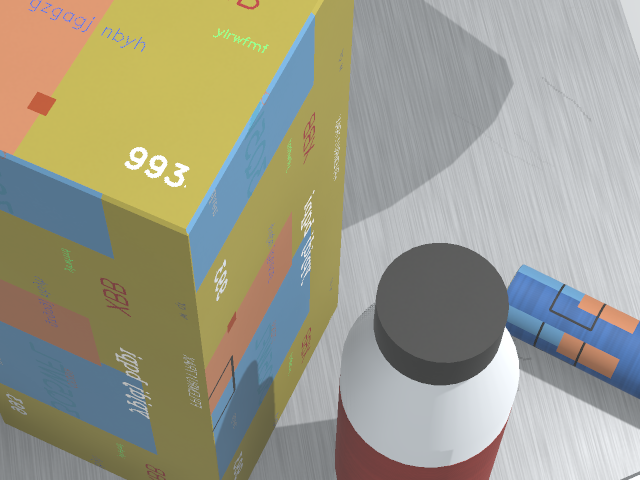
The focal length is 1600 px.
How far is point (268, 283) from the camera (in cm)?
38.6
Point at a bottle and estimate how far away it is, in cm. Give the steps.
Pixel: (427, 371)
Endpoints: (341, 358), (518, 369)
Apparent size = sqrt((518 - 341)^2 + (369 - 358)^2) = 177 px
Real size ≈ 4.3 cm
Depth = focal length * real size / apparent size = 1600 * 4.3 / 177 = 38.9 cm
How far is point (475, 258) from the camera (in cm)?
36.6
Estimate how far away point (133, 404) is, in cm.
40.3
